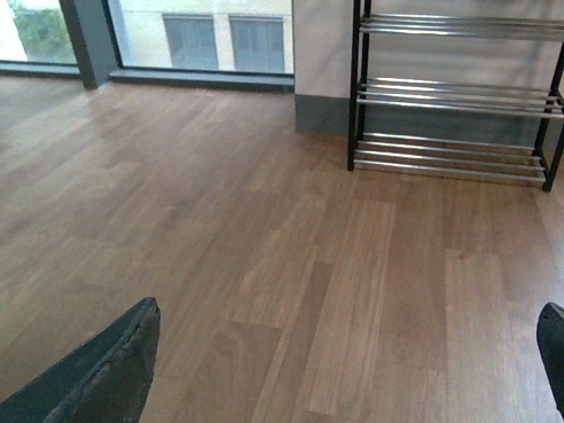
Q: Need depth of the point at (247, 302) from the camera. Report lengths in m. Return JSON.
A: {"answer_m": 0.821}
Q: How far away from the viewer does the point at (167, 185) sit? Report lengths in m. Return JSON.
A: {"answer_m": 1.192}
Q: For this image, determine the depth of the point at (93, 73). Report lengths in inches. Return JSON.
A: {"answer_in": 72.5}
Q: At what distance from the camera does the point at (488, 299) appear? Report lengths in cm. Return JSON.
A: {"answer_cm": 79.0}
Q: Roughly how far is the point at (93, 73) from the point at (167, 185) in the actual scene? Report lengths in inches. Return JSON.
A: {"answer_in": 36.3}
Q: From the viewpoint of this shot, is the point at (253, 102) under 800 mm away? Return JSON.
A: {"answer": false}
